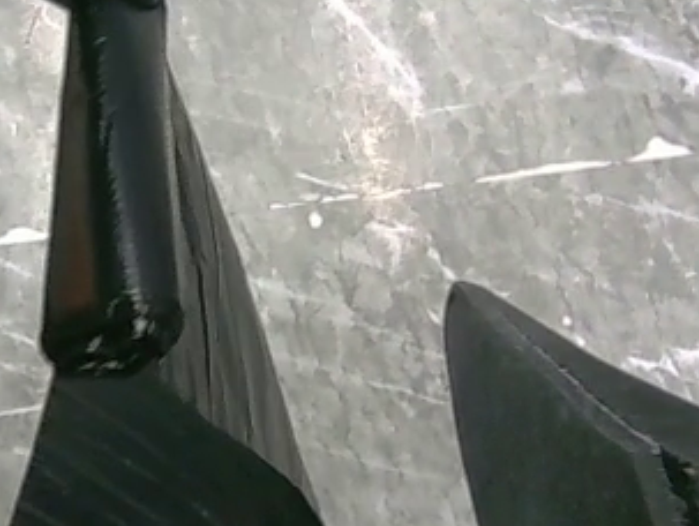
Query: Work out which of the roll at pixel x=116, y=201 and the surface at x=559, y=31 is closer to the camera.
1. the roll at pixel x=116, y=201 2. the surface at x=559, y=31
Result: 1.
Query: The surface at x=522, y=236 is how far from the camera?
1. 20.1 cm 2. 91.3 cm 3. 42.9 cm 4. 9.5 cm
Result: 3.
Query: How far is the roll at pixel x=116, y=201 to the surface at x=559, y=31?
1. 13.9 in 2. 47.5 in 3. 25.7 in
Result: 1.
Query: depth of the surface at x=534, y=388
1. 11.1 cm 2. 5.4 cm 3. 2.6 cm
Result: 1.
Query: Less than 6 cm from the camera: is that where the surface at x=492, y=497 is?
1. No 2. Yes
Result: 1.
